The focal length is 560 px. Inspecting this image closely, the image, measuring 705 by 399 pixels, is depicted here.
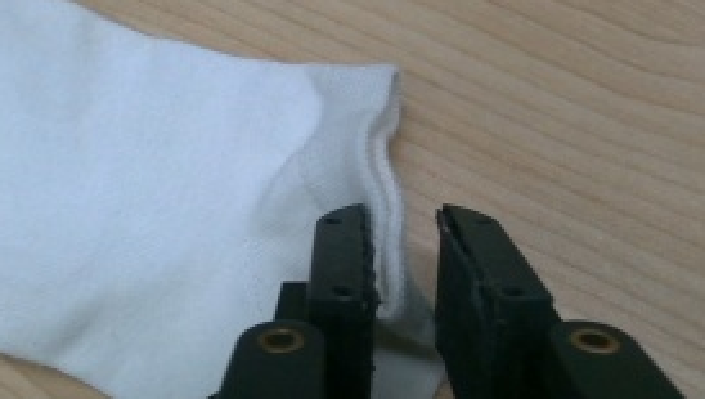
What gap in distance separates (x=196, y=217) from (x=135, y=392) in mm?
32

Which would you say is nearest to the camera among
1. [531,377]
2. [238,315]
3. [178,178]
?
[531,377]

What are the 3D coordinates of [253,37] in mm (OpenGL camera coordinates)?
(-25, 40, -140)

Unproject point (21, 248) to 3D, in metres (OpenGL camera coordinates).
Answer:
(-0.070, -0.010, -0.117)

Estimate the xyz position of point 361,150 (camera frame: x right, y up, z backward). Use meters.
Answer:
(0.002, 0.009, -0.100)

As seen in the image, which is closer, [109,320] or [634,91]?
[109,320]

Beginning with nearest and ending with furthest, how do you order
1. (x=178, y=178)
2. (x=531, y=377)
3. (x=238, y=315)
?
(x=531, y=377), (x=238, y=315), (x=178, y=178)

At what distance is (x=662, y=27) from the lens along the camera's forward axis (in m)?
0.138

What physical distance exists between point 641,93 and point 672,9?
28 mm

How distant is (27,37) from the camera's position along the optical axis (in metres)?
0.133

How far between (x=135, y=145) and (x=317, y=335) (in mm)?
77

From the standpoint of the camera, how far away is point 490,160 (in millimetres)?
125

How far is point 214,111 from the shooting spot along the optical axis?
12.9 centimetres

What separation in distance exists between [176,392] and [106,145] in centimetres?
6.2

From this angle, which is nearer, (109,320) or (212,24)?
(109,320)

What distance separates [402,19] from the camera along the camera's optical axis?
5.55 inches

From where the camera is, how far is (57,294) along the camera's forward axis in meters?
0.112

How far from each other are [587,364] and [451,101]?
0.264ft

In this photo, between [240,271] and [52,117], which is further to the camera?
[52,117]

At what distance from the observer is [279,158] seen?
0.112 meters

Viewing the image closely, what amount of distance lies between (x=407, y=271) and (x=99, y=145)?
7.7cm

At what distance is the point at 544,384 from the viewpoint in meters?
0.069

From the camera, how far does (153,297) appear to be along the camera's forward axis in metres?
0.098
